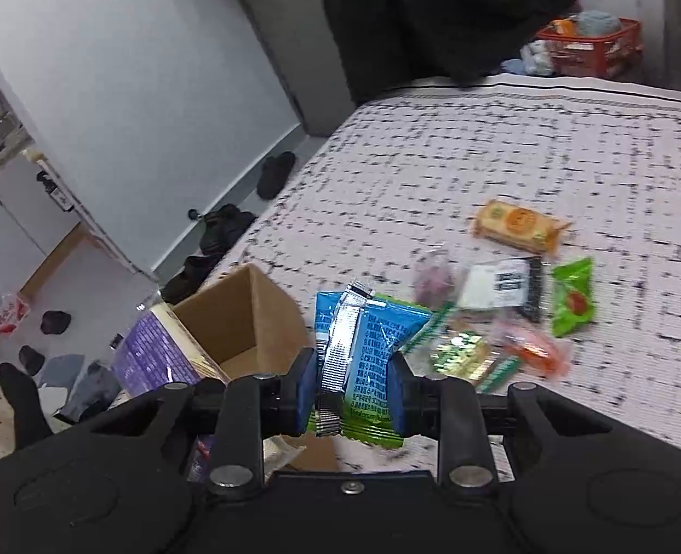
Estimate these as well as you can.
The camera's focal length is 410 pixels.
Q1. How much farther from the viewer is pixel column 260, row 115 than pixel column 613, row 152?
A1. From the viewpoint, pixel column 260, row 115 is farther than pixel column 613, row 152 by approximately 1.191 m.

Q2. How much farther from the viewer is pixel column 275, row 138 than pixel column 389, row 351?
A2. From the viewpoint, pixel column 275, row 138 is farther than pixel column 389, row 351 by approximately 1.529 m.

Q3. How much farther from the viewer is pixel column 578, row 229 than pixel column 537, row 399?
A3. From the viewpoint, pixel column 578, row 229 is farther than pixel column 537, row 399 by approximately 0.264 m.

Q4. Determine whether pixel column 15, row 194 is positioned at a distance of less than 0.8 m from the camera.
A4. no

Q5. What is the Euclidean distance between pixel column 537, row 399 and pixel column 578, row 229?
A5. Pixel column 537, row 399 and pixel column 578, row 229 sit about 0.331 m from each other.

